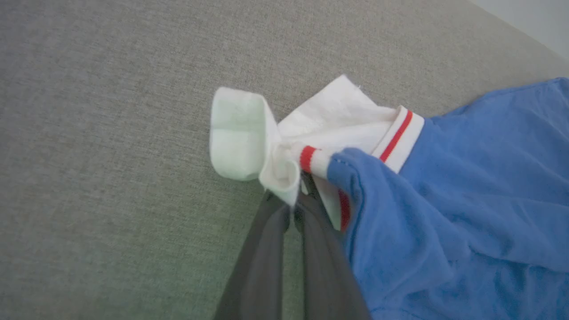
depth of the spot at pixel x=59, y=273
9.1 cm or so.
Say the depth of the spot at pixel x=202, y=303.
About 10.4 cm.
How much distance lies between the spot at pixel x=334, y=115 and the garment near x=466, y=186, point to point?
roughly 10.8 cm
From the camera, how far is the garment near x=466, y=186?
It's about 14.8 cm away.
Which one is deeper in the image, the spot at pixel x=141, y=263 or the spot at pixel x=174, y=105?
Farther: the spot at pixel x=174, y=105
Please tell me the depth of the spot at pixel x=65, y=176 as seen from the camera.
It's roughly 10.0 cm from the lens.
Determine whether the spot at pixel x=205, y=29 is positioned at a distance of less than 20 cm from the camera. Return a boolean.
True
